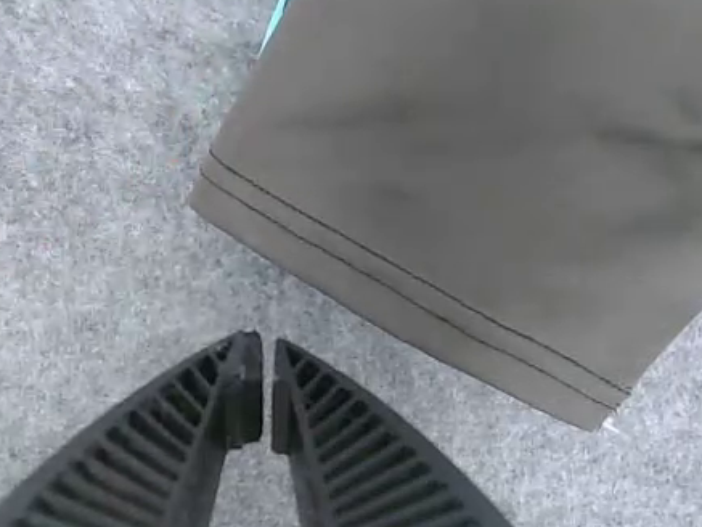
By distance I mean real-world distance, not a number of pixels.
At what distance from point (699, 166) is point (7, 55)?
9.05 inches

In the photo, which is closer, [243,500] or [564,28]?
[564,28]

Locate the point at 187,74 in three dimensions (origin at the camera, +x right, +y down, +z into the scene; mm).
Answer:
(-59, -68, 256)

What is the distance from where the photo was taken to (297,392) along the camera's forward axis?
119 mm

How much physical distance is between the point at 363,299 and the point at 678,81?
11.7 centimetres

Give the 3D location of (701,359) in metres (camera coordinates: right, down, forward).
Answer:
(0.143, 0.039, 0.307)

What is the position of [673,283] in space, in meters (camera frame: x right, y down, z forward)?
(0.098, 0.006, 0.228)

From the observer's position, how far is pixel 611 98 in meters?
0.225

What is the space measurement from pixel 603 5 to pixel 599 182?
0.053 metres

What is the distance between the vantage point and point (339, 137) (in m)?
0.219

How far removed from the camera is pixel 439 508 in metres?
0.093

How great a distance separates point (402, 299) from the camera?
0.221 meters

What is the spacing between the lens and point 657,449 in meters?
0.306

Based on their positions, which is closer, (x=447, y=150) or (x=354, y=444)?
(x=354, y=444)

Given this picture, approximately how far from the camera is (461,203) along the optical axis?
222 mm

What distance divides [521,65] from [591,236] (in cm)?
5.7

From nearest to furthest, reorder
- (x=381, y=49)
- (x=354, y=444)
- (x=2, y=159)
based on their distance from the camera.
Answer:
1. (x=354, y=444)
2. (x=381, y=49)
3. (x=2, y=159)

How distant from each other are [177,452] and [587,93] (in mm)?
175

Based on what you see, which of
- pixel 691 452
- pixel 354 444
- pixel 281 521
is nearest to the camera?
pixel 354 444

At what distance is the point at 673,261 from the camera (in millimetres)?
227

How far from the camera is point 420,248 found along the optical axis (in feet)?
0.725

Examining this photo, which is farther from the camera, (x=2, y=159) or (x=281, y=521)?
(x=281, y=521)

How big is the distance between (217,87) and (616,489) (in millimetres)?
224
